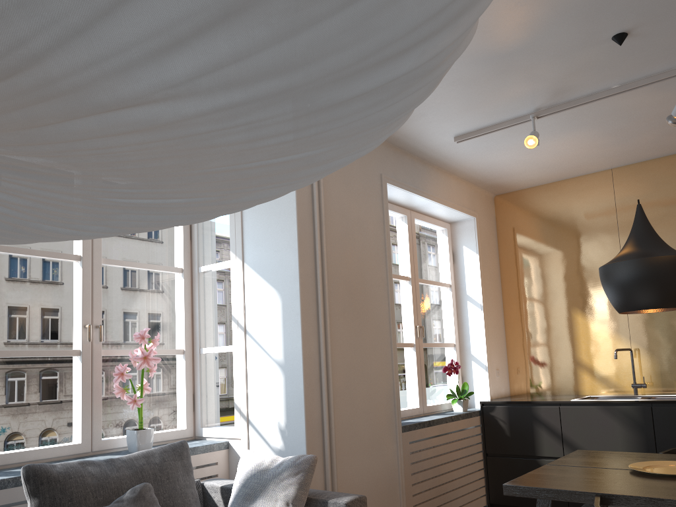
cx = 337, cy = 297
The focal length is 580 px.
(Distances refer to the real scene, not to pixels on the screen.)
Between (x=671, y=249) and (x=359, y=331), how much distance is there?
176 centimetres

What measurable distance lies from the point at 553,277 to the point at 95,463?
408 cm

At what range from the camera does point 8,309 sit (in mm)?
46819

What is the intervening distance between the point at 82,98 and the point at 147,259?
5358cm

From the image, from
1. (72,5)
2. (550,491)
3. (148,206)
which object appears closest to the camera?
(72,5)

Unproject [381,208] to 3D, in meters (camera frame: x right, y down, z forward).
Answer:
(0.30, -0.61, 4.02)

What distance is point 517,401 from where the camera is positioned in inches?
183

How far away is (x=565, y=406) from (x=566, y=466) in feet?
5.29

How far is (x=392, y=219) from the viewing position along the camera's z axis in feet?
174

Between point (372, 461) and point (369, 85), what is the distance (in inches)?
128

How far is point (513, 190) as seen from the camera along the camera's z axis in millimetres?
5467

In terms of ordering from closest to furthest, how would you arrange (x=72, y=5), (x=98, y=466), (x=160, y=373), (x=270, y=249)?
(x=72, y=5) < (x=98, y=466) < (x=270, y=249) < (x=160, y=373)

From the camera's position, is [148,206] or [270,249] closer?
[148,206]

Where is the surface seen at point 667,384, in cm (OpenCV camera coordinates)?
(260, 69, 460)

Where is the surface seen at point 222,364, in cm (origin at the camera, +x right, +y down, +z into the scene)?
(-1101, 634, 5547)

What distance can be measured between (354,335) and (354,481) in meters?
0.87

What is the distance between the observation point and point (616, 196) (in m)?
4.93

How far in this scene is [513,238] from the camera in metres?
5.47

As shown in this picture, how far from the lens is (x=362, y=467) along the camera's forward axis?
3522 millimetres

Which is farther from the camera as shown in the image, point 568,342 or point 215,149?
point 568,342

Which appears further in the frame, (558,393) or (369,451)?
(558,393)

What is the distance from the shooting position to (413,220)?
4.82m

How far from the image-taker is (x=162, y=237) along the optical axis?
52.1m
